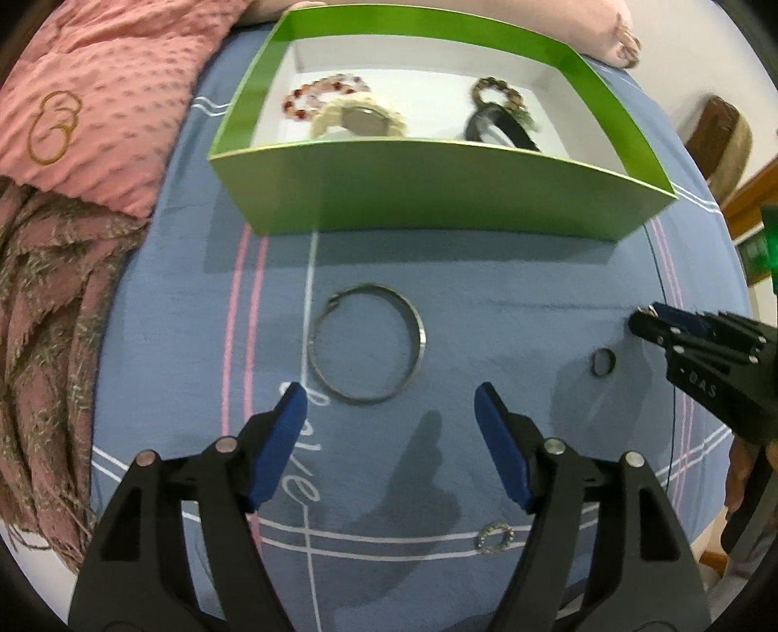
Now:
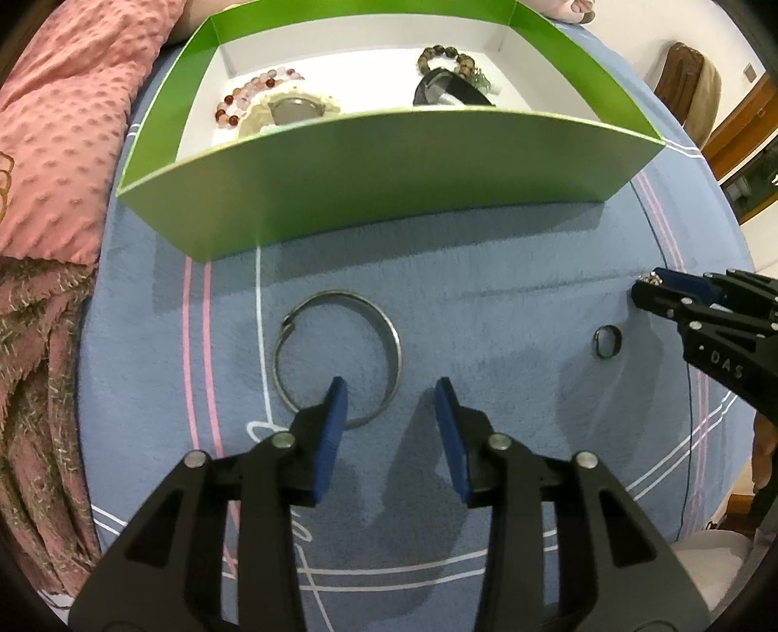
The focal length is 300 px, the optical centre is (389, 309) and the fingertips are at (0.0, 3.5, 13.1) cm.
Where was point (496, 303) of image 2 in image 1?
[513, 314]
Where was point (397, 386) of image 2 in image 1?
[417, 371]
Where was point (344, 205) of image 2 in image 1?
[400, 210]
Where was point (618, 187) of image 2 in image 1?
[631, 231]
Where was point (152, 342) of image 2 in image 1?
[198, 298]
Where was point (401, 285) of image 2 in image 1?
[434, 286]
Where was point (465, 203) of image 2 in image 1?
[498, 226]
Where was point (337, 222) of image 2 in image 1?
[388, 223]
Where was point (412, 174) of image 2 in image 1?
[463, 194]
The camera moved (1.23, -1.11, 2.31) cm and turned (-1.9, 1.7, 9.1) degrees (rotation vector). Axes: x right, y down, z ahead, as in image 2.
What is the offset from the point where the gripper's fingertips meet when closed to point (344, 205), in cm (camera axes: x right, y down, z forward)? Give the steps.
Same point in image 1: (400, 210)
Lens distortion: too large to triangulate
Estimated depth ≈ 12.9 cm
Right of the camera ≈ -2.0 cm
Down from the camera ≈ -4.7 cm
From the fingertips = (right, down, depth) − fingertips = (-2.0, -4.7, 12.9) − (0.0, 3.5, 13.1) = (-2.0, -8.2, -0.2) cm
Would the fingertips close on that exact spot? no
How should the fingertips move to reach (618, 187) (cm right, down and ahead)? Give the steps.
Same point in image 1: (631, 231)
Lens distortion: too large to triangulate
Estimated depth ≈ 14.8 cm
Right of the camera ≈ 15.8 cm
Down from the camera ≈ -8.4 cm
From the fingertips = (right, down, depth) − fingertips = (15.8, -8.4, 14.8) − (0.0, 3.5, 13.1) = (15.8, -11.9, 1.7) cm
Would the fingertips close on that exact spot? no
